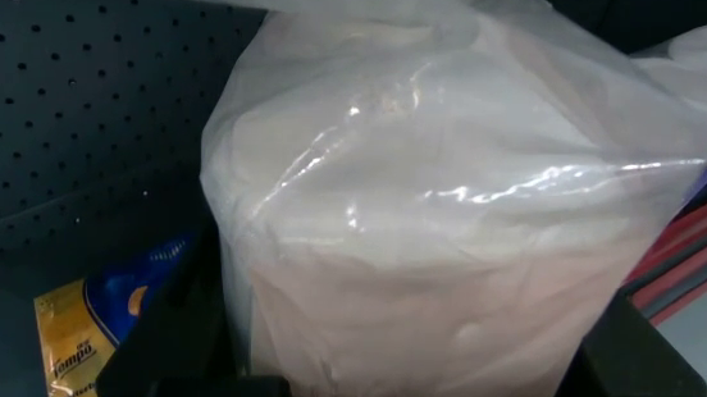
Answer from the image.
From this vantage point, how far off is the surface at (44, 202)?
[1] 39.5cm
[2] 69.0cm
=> 1
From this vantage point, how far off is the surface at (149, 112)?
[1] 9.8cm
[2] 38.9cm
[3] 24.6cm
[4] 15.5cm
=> 2
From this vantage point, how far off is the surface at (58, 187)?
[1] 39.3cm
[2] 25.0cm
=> 1
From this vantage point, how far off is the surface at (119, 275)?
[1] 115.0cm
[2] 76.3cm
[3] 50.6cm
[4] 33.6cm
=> 4
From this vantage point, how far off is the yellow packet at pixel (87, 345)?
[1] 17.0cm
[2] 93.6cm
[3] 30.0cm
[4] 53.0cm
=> 3
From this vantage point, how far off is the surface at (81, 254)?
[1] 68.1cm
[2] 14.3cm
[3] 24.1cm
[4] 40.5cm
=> 4
